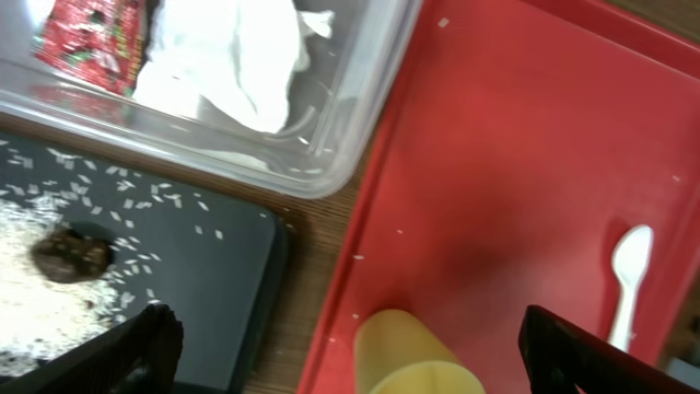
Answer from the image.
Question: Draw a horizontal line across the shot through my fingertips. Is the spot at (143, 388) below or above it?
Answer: The spot at (143, 388) appears below the fingertips in the shot.

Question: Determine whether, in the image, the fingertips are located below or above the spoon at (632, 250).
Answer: In the image, the fingertips are below the spoon at (632, 250).

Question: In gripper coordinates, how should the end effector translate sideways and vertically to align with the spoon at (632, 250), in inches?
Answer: To center the spoon at (632, 250) on the tool axis, the gripper moves 9.3 in right and 3.8 in down.

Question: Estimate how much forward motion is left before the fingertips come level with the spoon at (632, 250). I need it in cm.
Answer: Ignoring sideways offset, the spoon at (632, 250) is ahead of the fingertips along the tool axis by 17.5 cm.

